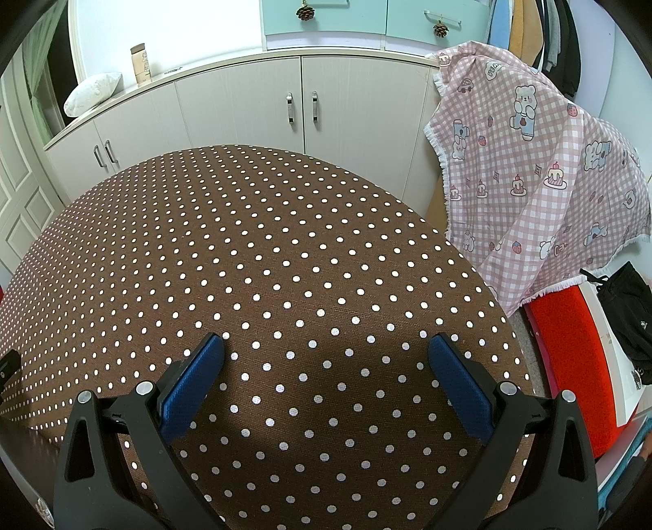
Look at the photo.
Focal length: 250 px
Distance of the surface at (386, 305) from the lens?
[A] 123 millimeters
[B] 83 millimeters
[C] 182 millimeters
A
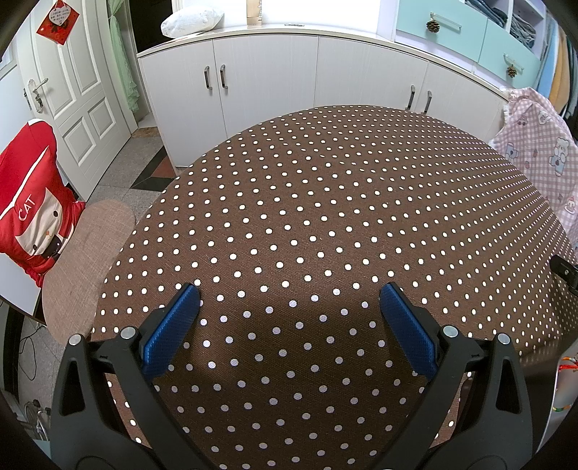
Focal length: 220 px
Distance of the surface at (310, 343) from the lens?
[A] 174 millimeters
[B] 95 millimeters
B
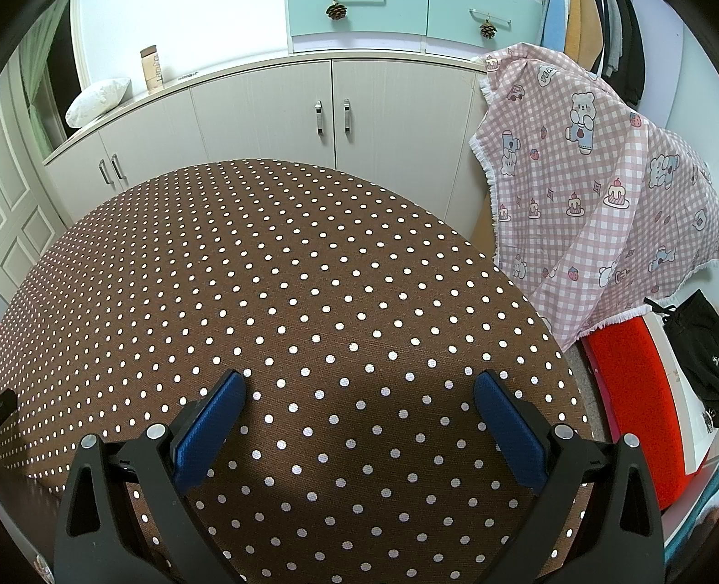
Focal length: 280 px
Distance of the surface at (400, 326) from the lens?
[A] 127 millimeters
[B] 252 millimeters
A
